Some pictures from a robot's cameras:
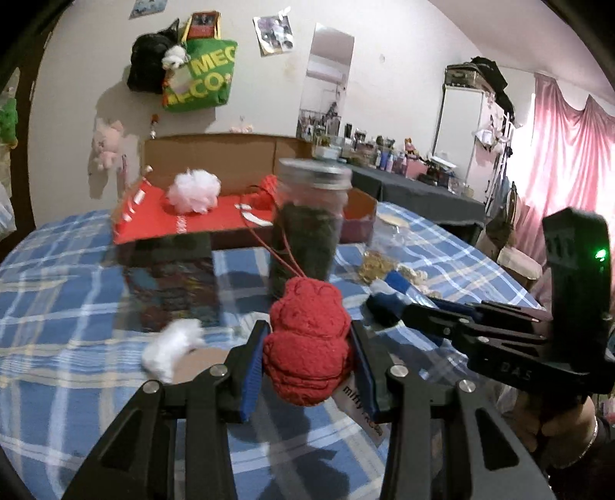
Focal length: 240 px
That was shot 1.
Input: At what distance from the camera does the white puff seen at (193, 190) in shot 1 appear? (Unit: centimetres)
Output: 34.0 centimeters
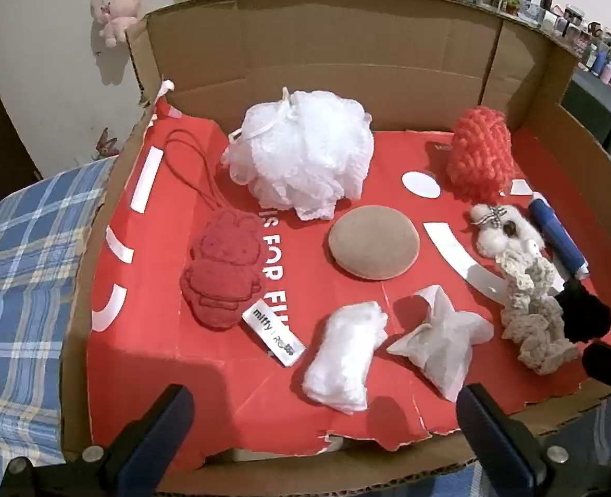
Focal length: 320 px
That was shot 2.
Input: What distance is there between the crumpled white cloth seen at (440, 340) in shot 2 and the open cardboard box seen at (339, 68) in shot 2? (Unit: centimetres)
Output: 21.6 centimeters
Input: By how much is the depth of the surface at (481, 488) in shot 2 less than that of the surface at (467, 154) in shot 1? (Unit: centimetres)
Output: 132.7 centimeters
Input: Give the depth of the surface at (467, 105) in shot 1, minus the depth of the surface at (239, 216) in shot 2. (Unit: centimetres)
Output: 108.6 centimeters
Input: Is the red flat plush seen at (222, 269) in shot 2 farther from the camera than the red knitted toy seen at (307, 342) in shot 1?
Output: Yep
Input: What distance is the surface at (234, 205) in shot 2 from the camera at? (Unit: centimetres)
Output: 21.7 centimeters
